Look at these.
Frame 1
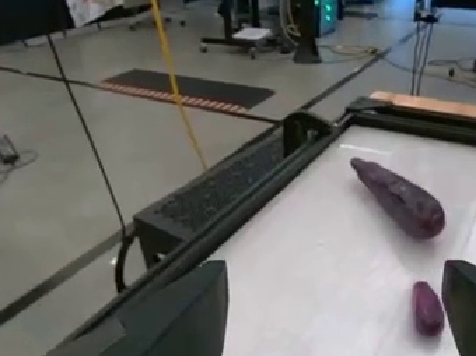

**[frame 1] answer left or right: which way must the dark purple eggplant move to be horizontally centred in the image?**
left

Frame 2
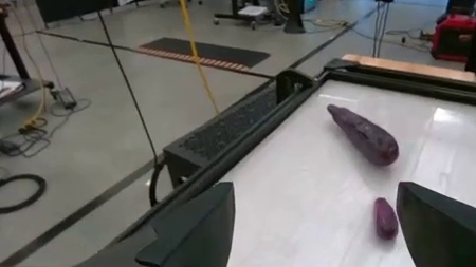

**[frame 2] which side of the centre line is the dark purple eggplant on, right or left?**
right

